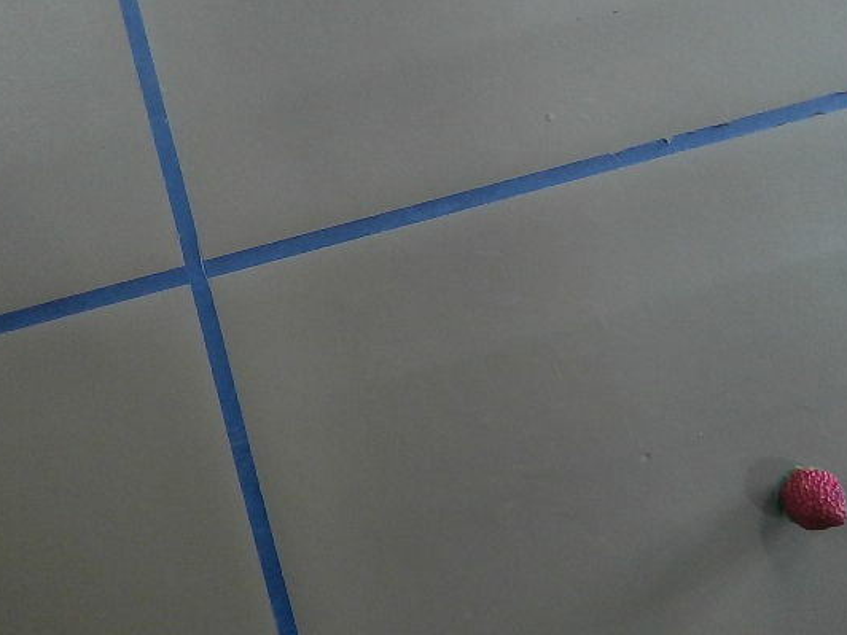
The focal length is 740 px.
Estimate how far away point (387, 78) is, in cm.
40.7
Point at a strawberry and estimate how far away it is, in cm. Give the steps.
Location: (814, 498)
Edges: (814, 468), (814, 529)
Apparent size = 529 − 468 = 61 px
Physical size ≈ 3.0 cm
Depth = focal length × physical size ÷ apparent size = 740 × 3.0 ÷ 61 = 36.4 cm
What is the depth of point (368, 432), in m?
0.392
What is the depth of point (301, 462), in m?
0.390
